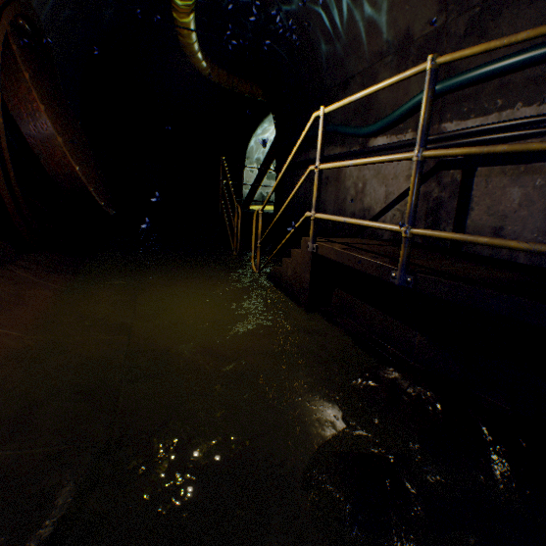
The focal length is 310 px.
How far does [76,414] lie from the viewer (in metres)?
1.81

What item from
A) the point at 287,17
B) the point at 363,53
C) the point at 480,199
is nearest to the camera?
the point at 480,199

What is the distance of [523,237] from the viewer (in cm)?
260

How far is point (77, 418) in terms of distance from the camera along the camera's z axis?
5.83 feet

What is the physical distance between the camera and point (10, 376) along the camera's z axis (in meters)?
2.01

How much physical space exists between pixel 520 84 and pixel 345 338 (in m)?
2.60

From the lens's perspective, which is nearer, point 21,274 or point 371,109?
point 21,274

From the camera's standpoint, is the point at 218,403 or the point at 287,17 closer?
the point at 218,403

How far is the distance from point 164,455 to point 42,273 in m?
3.10

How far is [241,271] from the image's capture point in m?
5.63

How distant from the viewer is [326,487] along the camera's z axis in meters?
1.44

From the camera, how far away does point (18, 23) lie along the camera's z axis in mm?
3682

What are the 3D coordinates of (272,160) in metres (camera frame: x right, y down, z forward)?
(-0.03, -4.59, 12.56)

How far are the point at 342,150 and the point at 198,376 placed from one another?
13.8ft

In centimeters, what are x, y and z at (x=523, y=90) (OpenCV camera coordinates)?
(208, -151, 251)

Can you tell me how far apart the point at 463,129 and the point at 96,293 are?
430cm

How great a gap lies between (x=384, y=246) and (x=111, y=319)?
109 inches

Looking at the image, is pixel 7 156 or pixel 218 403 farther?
pixel 7 156

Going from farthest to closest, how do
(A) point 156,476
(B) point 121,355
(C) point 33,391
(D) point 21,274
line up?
(D) point 21,274 > (B) point 121,355 > (C) point 33,391 > (A) point 156,476

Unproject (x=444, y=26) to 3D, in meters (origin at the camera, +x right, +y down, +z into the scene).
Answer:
(1.75, -2.50, 3.08)

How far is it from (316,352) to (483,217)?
2.03 meters

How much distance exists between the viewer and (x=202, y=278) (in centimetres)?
520

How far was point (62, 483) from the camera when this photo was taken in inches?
55.2
